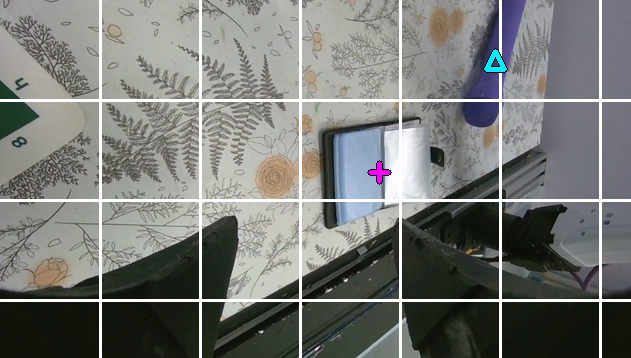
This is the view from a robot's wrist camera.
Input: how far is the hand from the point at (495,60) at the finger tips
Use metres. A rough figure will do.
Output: 0.44 m
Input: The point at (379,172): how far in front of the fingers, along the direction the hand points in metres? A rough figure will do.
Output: 0.16 m
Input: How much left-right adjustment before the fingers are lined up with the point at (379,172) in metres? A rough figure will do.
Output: 0.07 m to the right
